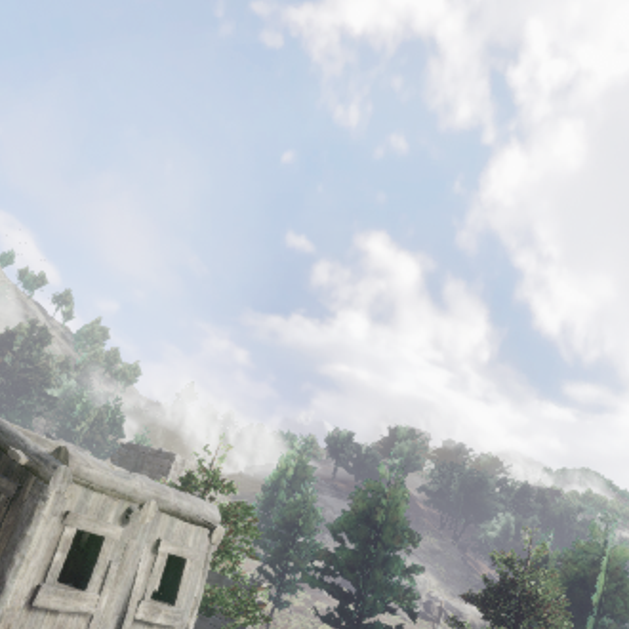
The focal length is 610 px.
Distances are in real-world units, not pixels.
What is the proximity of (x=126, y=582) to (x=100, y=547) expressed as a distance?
1.02 meters

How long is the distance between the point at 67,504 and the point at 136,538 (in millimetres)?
1831

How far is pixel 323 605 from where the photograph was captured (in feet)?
159

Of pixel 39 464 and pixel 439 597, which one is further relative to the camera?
pixel 439 597

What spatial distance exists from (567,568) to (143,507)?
1067 inches

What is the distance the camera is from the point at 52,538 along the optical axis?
32.1 ft

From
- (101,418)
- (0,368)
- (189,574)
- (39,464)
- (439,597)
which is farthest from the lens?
(101,418)

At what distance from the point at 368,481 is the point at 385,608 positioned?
18.9 feet

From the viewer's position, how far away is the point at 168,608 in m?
11.9

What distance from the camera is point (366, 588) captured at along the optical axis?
29.0 m

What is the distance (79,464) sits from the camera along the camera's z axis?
1015 cm

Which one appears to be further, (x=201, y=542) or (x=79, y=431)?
(x=79, y=431)

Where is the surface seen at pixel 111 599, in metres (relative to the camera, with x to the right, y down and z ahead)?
(-3.65, 5.11, 10.82)

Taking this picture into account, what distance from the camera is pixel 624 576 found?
30.2 m

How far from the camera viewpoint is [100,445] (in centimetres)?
7121

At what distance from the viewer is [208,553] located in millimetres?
13056

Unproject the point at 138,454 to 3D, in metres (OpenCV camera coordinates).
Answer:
(-9.98, 7.94, 33.84)

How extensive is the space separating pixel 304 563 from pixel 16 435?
93.4ft

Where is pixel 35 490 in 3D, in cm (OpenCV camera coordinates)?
(-452, 287, 966)

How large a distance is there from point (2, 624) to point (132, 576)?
8.47 ft

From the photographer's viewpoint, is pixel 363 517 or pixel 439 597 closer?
pixel 363 517

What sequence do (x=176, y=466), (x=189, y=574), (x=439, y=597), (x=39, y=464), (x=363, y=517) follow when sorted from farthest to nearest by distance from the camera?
(x=439, y=597) → (x=176, y=466) → (x=363, y=517) → (x=189, y=574) → (x=39, y=464)

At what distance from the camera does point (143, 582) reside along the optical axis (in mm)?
11511
